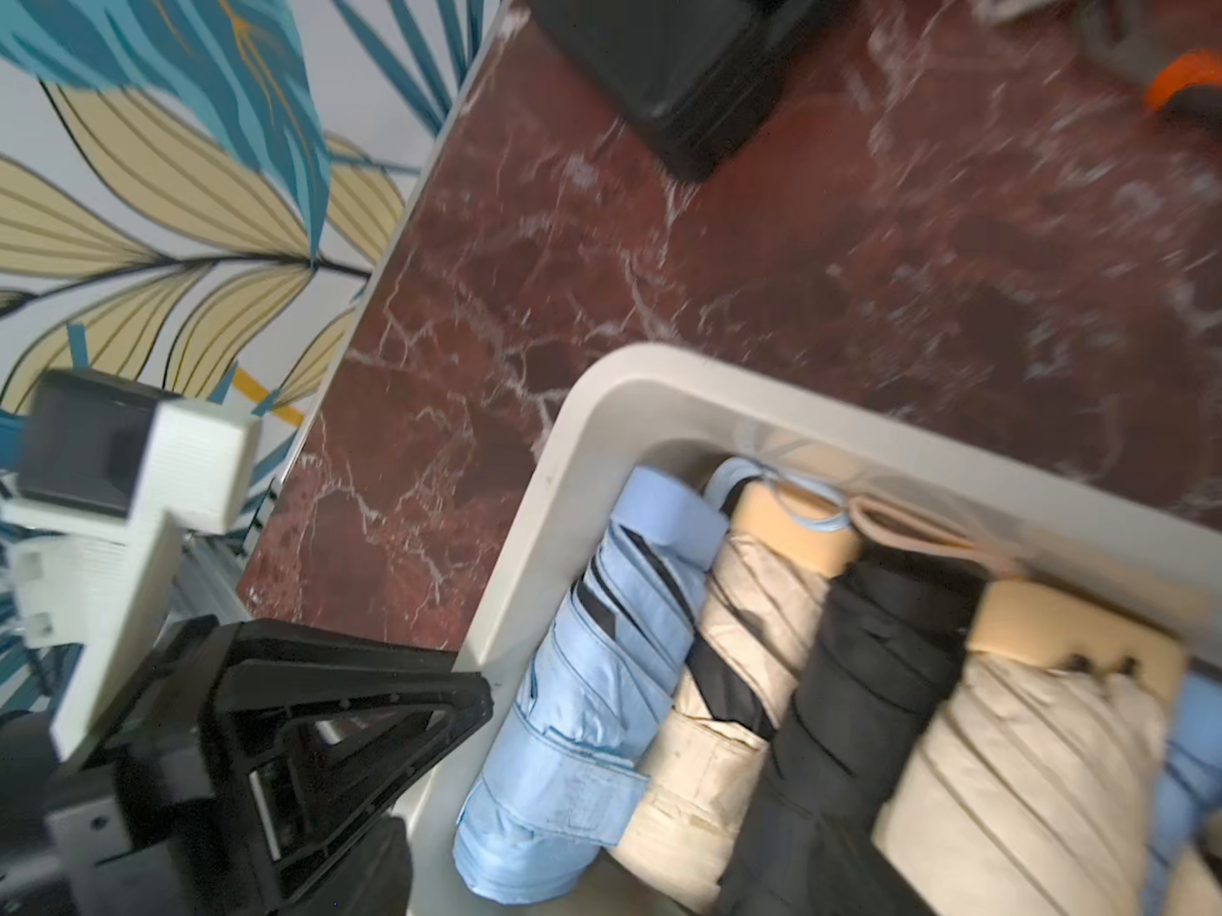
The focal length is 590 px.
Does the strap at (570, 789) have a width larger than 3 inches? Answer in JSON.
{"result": false}

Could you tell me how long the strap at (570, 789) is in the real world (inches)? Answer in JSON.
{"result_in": 2.4}

